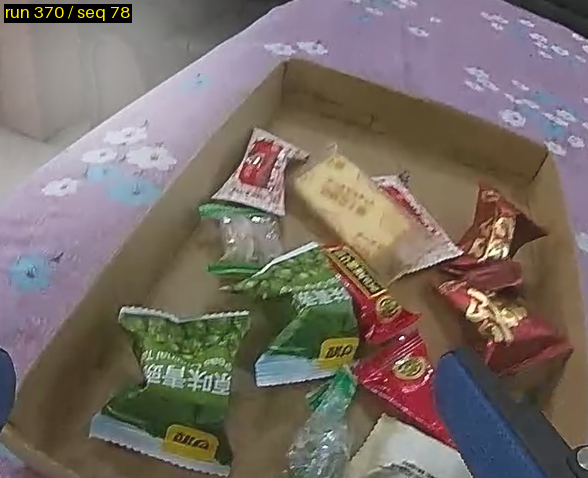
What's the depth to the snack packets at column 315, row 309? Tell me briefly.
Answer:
It's roughly 19.4 cm from the lens.
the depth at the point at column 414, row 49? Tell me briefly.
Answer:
48.6 cm or so.
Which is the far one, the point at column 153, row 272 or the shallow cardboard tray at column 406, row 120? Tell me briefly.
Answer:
Probably the shallow cardboard tray at column 406, row 120.
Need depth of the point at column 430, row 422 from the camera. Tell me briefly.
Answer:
Close to 18.7 cm.
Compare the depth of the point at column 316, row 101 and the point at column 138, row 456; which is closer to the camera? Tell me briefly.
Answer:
I'd say the point at column 138, row 456.
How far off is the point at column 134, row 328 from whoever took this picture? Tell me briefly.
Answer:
About 18.9 cm.
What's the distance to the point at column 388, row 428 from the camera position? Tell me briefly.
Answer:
Somewhere near 19.1 cm.
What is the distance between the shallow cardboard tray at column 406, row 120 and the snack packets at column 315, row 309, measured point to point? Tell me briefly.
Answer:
Looks like 19.9 cm.
